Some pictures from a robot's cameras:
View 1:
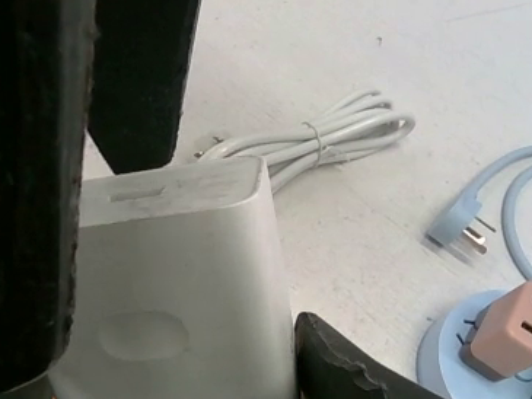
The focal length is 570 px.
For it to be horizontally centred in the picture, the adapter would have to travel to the right.
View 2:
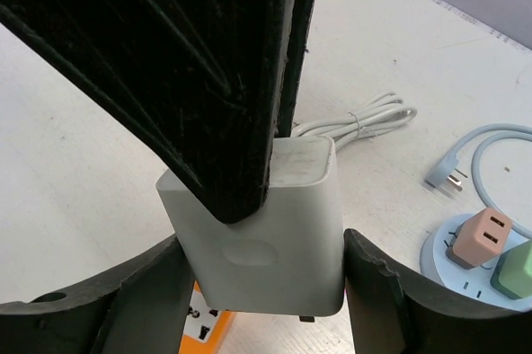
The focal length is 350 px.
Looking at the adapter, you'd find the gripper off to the left in this shot.
